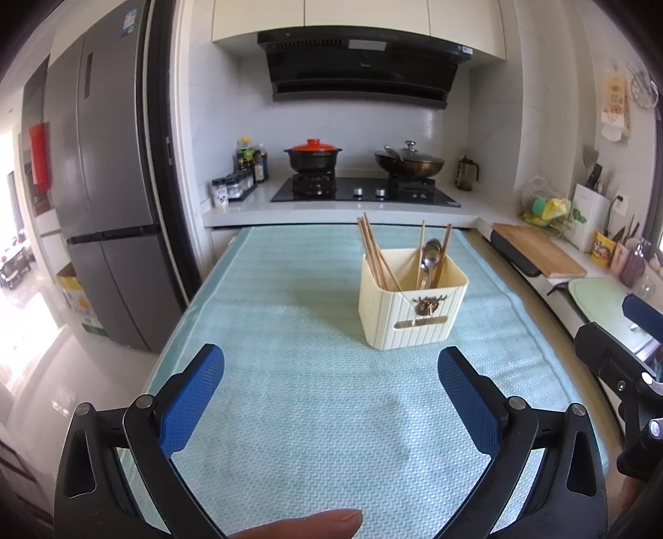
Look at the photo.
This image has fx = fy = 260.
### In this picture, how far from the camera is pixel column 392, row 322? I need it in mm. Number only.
382

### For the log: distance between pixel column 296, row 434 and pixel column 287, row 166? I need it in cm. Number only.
129.8

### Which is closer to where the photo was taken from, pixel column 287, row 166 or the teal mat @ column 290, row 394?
teal mat @ column 290, row 394

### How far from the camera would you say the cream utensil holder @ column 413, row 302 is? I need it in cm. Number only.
36.0

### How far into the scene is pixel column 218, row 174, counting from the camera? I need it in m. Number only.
0.968

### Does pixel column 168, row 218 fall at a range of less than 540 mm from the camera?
No.

